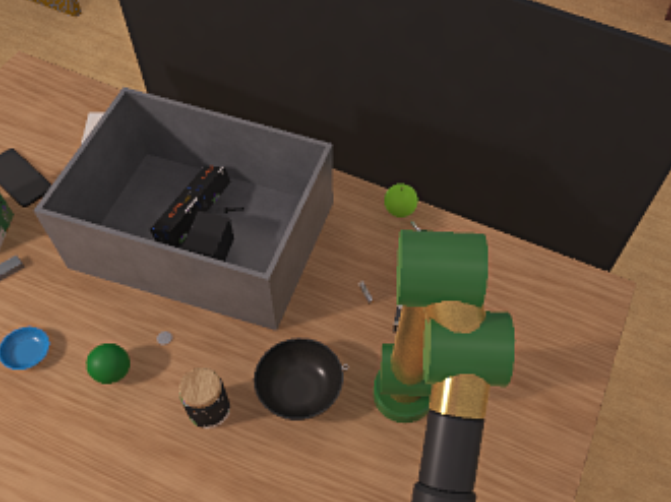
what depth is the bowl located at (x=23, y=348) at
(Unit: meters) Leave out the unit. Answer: 1.25
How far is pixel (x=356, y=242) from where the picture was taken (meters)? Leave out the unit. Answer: 1.37
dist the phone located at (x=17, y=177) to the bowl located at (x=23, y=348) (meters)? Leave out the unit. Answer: 0.38
